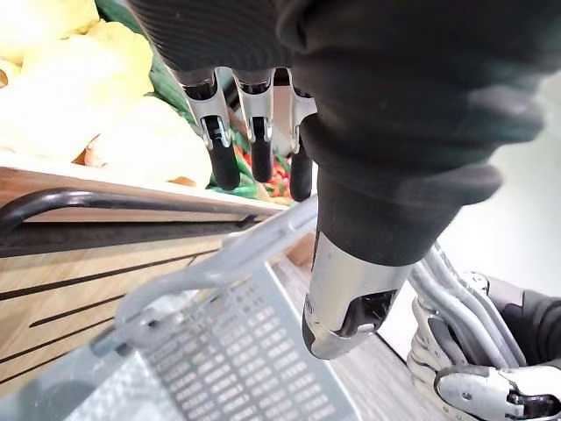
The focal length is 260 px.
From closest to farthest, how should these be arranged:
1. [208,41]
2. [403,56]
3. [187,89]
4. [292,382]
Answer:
[403,56], [208,41], [187,89], [292,382]

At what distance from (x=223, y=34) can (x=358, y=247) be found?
64 mm

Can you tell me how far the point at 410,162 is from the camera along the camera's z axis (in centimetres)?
5.0

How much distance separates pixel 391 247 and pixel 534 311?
0.165m

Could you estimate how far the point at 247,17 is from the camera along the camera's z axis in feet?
0.202

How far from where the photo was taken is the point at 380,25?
0.041 m

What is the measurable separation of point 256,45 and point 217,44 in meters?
0.011

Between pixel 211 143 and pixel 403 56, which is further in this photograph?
pixel 211 143

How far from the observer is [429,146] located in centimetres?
4.6

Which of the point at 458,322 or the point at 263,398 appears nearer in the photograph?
the point at 458,322

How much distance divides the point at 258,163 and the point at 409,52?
13.7cm

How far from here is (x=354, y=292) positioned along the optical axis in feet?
0.260

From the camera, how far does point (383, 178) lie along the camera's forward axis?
5.3 centimetres

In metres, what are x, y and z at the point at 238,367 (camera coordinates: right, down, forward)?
(-0.057, 0.172, 0.307)

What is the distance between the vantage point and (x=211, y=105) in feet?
0.459

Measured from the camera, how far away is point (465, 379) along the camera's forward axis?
133mm

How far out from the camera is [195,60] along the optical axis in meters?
0.079

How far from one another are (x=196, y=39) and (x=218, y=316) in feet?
0.975

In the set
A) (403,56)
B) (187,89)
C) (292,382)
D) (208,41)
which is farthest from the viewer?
(292,382)

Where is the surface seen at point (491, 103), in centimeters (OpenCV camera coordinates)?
(3.2, -1.8, 4.2)

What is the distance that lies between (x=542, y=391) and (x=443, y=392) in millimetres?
44

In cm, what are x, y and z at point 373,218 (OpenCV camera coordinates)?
(2.0, 0.0, 6.1)

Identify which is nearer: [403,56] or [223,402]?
[403,56]
